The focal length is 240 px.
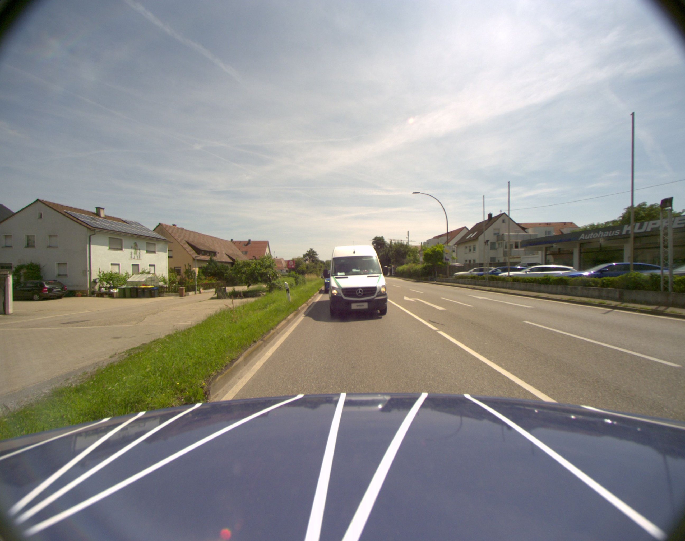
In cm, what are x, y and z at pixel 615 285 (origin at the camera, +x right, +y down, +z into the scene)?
(1066, 48, 943)

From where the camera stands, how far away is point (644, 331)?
5.83 m

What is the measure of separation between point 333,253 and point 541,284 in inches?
462

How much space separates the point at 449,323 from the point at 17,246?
38.2 m

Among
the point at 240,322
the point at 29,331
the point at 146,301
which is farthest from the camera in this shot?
the point at 146,301

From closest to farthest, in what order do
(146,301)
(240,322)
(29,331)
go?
(240,322)
(29,331)
(146,301)

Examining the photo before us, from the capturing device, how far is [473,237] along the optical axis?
47.3 m

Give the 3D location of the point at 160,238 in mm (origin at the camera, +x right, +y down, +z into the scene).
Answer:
(-24521, -4575, 32209)

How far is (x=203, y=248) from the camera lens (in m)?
42.7

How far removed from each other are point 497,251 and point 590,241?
82.7ft

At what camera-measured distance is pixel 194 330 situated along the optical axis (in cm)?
853

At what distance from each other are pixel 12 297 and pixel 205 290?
48.3 ft

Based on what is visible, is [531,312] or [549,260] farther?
[549,260]

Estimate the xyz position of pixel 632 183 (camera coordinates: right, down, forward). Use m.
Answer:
(11.09, -3.42, 9.23)

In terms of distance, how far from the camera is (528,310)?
29.2 ft

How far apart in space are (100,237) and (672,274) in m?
40.7

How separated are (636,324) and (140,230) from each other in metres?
42.4

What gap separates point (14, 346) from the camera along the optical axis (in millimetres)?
7740

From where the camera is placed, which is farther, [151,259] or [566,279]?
[151,259]

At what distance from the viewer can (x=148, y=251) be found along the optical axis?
3061cm

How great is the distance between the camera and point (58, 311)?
52.7ft

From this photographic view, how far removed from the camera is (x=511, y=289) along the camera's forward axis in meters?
15.1
